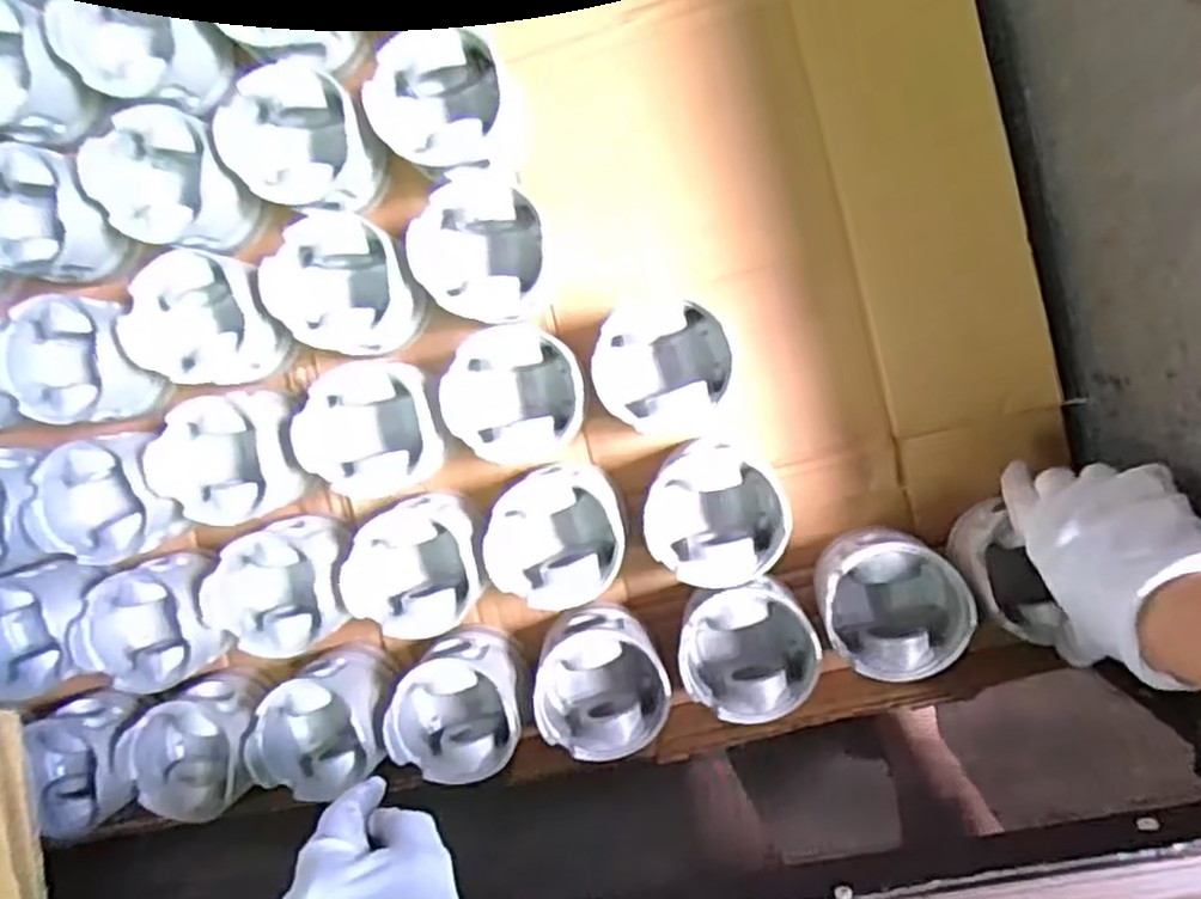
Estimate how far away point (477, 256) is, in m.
0.559
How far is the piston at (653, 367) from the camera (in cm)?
59.6
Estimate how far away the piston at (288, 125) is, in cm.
60.9
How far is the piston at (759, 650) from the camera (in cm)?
60.0
